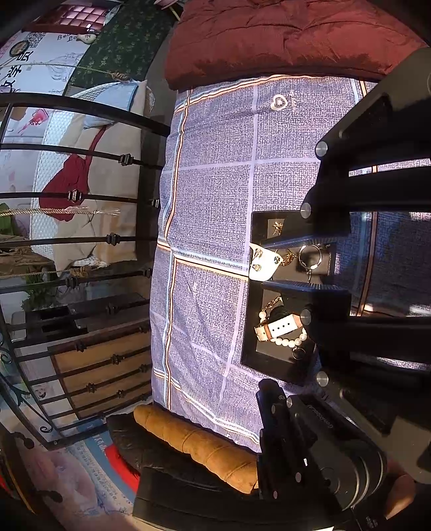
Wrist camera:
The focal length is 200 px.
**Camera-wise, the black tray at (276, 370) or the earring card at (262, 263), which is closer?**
It looks like the earring card is nearer.

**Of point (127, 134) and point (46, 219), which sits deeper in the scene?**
Point (46, 219) is further.

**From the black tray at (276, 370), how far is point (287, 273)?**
Around 5 inches.

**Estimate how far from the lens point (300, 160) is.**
That's 8 inches.

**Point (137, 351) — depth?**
Roughly 28 inches.

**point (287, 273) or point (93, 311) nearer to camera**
That's point (287, 273).

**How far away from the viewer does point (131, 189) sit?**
That's 36 inches.

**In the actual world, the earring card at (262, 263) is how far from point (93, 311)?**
I get 23 inches.

